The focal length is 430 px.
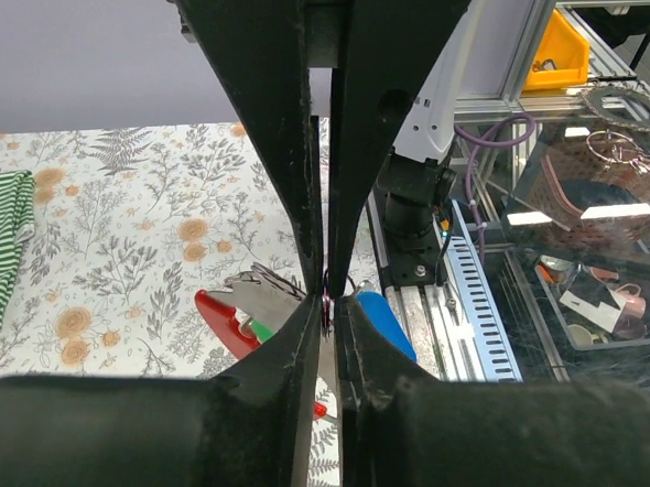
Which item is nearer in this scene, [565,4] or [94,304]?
[94,304]

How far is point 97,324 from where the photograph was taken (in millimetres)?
500

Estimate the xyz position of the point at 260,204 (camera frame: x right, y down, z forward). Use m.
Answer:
(-0.093, -0.056, 0.621)

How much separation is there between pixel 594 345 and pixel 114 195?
0.665 m

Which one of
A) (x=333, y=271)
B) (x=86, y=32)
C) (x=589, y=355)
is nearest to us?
(x=333, y=271)

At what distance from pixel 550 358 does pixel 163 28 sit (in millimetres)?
707

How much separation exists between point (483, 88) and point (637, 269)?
1.371 ft

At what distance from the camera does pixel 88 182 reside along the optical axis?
653 millimetres

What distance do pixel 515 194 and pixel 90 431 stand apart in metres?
0.680

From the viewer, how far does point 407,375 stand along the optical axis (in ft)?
0.259

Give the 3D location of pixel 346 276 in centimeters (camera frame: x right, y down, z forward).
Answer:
(0.7, 1.1, 14.1)

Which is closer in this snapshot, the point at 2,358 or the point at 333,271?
the point at 333,271

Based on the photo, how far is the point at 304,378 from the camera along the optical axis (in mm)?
83

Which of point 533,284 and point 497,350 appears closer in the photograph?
point 497,350

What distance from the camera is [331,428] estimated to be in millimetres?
424

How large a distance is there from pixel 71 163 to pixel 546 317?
723mm

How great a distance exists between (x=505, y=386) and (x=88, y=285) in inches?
23.21

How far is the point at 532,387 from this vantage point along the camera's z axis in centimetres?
3.3

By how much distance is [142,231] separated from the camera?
589 mm

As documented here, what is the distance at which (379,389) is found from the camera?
70 millimetres

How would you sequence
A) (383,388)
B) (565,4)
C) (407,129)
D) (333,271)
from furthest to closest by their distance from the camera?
1. (565,4)
2. (407,129)
3. (333,271)
4. (383,388)

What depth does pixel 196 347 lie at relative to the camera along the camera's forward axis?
0.480m

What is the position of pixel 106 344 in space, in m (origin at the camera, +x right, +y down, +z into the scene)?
(-0.247, 0.114, 0.484)
